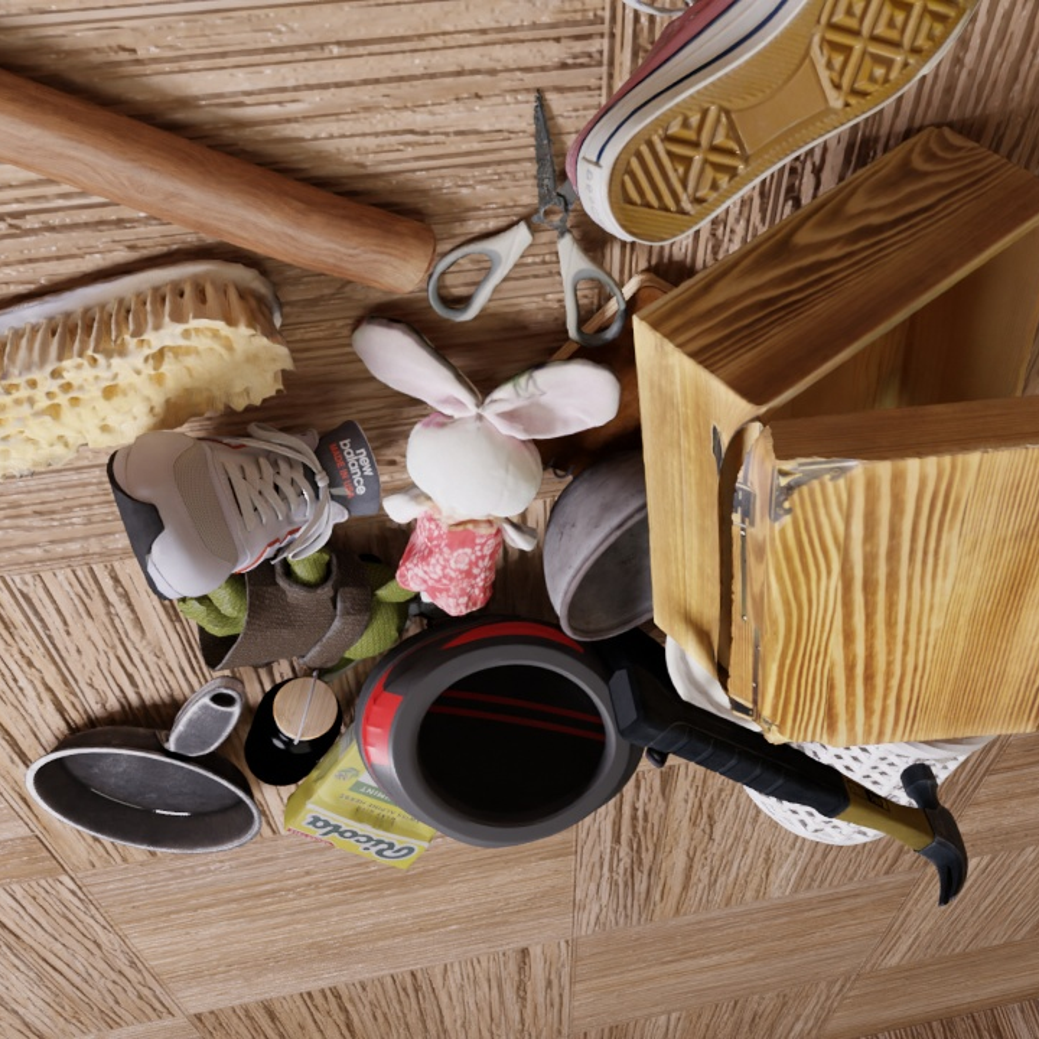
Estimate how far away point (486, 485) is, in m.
0.758
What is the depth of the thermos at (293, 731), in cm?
99.3
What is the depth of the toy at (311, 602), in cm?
91.0
